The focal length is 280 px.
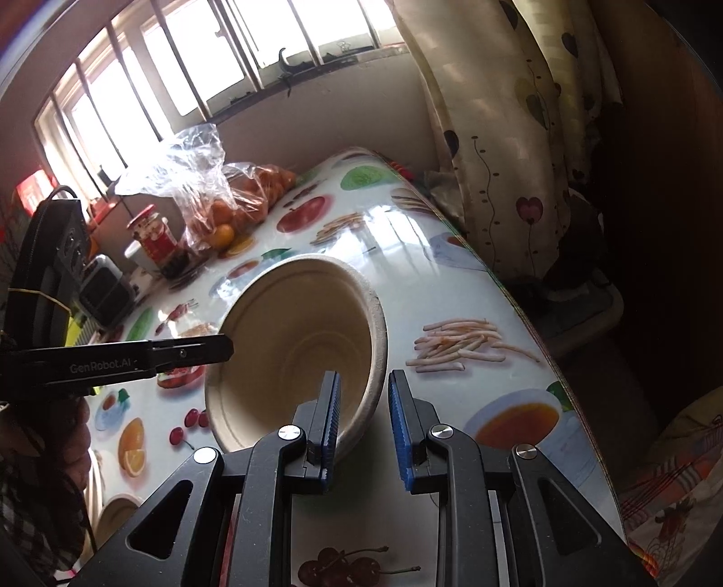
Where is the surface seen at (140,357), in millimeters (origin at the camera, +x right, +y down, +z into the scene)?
(-102, 23, 98)

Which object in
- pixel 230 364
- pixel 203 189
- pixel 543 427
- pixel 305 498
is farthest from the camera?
pixel 203 189

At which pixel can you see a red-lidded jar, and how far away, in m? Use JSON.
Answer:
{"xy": [154, 239], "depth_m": 0.369}

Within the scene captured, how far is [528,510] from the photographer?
0.043 meters

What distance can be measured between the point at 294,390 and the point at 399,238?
161 millimetres

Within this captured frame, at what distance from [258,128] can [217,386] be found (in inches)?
22.48

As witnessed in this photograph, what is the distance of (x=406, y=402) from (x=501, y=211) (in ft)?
1.196

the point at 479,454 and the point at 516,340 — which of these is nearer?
the point at 479,454

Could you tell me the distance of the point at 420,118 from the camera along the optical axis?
1.688ft

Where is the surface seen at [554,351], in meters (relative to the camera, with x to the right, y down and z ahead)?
(0.391, 0.089, 0.460)

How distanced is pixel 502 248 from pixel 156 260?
22.76 inches

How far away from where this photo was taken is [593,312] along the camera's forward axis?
17.62 inches

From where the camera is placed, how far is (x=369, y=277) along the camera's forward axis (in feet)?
0.760

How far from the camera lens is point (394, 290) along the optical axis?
21.2cm

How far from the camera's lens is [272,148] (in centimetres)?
52.3

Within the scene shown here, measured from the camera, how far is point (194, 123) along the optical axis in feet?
1.657

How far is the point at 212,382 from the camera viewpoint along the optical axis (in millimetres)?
154

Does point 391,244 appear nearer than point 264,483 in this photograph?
No
